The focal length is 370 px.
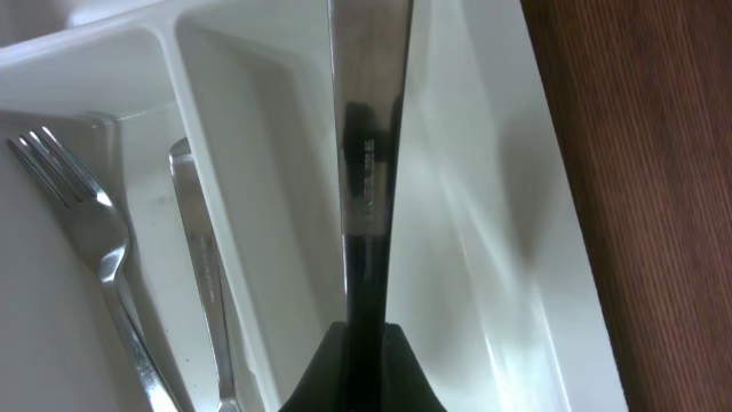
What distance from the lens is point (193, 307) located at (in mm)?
174

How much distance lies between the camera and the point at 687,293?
0.579 feet

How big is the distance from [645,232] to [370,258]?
171 mm

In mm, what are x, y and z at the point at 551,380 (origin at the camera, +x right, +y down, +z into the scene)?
(66, 61, 129)

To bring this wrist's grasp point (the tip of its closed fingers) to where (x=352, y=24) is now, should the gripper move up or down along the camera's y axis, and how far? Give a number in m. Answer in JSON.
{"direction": "up", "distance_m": 0.061}

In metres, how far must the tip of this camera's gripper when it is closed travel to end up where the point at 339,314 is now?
0.076

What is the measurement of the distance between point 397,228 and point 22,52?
15.8cm

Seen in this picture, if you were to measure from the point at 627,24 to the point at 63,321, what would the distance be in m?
0.298

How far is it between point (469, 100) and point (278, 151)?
8.4cm

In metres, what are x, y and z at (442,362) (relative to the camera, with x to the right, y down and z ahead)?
(0.037, 0.073, 0.172)

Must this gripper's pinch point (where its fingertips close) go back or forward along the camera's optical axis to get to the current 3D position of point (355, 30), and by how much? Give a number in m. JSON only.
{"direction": "back", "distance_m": 0.041}

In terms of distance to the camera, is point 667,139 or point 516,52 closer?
point 516,52

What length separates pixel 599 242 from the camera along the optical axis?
17.7 cm

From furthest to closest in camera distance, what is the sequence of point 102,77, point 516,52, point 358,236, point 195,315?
point 195,315 > point 102,77 > point 516,52 > point 358,236

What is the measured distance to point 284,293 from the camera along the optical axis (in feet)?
0.504

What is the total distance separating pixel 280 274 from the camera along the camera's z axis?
0.155 m

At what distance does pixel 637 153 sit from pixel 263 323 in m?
0.186

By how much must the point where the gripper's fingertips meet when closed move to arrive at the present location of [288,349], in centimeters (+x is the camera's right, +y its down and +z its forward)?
(-2.9, 2.2, 5.1)

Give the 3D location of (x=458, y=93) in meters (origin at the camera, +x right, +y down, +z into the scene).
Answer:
(0.036, -0.042, 0.139)

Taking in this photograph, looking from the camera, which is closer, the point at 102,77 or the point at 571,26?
the point at 102,77

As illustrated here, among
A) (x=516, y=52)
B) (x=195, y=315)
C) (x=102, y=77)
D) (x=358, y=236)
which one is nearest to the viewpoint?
(x=358, y=236)

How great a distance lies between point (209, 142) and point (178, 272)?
76 mm

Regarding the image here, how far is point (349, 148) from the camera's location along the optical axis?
0.201 ft

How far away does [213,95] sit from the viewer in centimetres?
13.8

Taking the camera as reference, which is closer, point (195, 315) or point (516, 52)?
point (516, 52)

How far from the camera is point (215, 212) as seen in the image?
0.428ft

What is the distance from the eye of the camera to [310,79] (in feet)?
0.556
